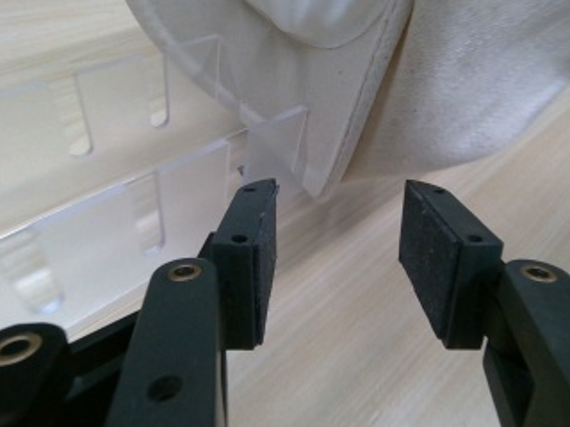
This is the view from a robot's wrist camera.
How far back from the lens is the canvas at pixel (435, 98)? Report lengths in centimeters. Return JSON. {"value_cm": 12.9}
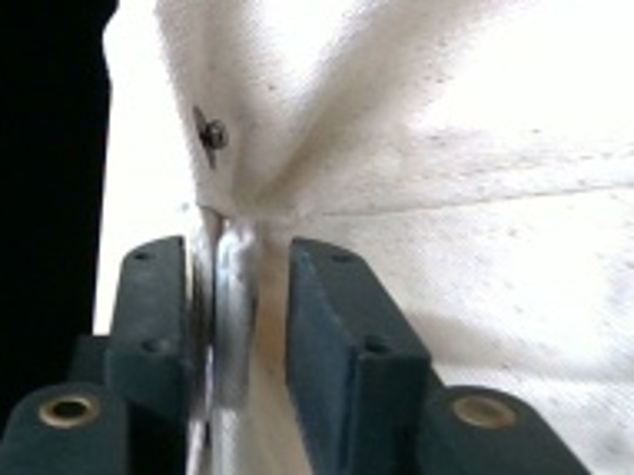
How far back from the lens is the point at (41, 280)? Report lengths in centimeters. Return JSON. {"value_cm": 106.3}
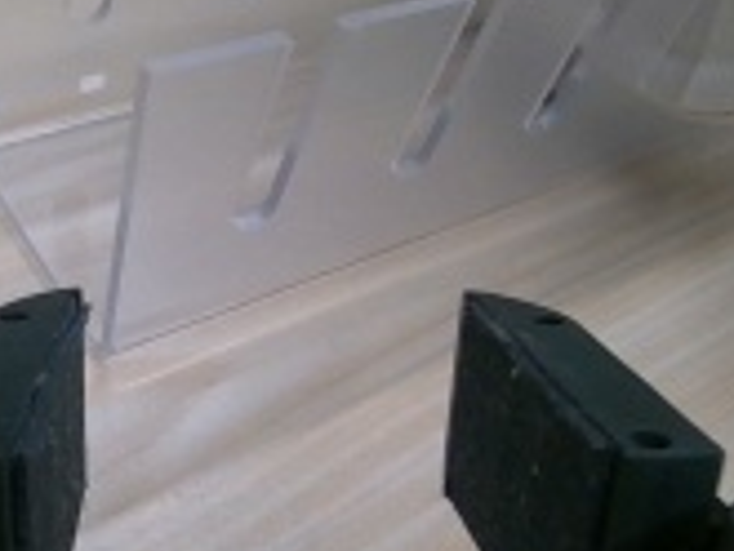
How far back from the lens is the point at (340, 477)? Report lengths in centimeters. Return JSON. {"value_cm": 18.4}
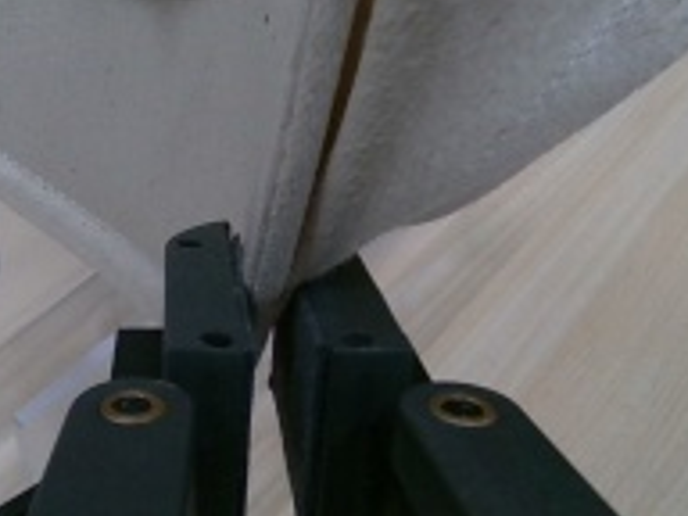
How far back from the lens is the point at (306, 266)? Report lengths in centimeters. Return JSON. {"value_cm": 10.0}
